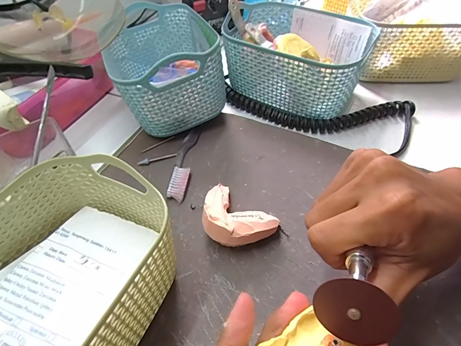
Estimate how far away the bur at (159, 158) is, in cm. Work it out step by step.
Endpoints: (137, 164), (176, 153)
Actual size: about 4.5 cm
Apparent size = sqrt((176 - 137)^2 + (164 - 153)^2) = 41 px
Focal length: about 290 px
Depth = focal length * actual size / apparent size = 290 * 4.5 / 41 = 31.8 cm
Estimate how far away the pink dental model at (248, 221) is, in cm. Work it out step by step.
Endpoints: (207, 191), (274, 233)
Actual size: about 6.7 cm
Apparent size = sqrt((274 - 207)^2 + (233 - 191)^2) = 79 px
Depth = focal length * actual size / apparent size = 290 * 6.7 / 79 = 24.6 cm
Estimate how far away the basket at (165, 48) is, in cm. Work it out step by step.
Endpoints: (163, 5), (163, 137)
Actual size: about 15.9 cm
Apparent size = 137 - 5 = 132 px
Depth = focal length * actual size / apparent size = 290 * 15.9 / 132 = 34.9 cm
